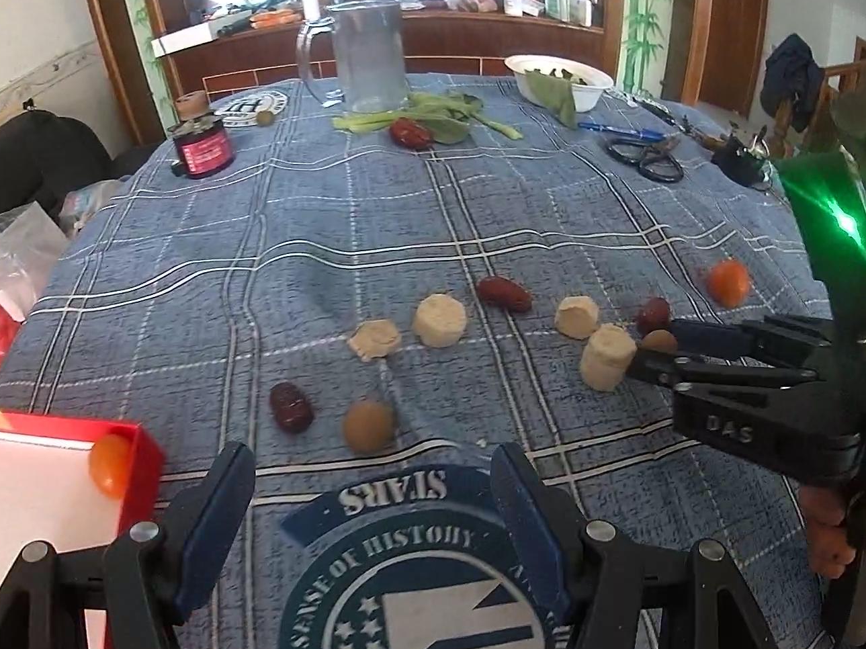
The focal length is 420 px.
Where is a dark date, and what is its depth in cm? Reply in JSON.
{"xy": [291, 406], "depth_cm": 19.0}
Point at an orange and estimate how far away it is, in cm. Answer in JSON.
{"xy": [112, 463], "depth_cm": 15.6}
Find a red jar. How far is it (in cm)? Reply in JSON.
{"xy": [203, 150], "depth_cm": 37.3}
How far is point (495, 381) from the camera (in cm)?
20.2
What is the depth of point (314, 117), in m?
0.47
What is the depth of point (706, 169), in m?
0.35
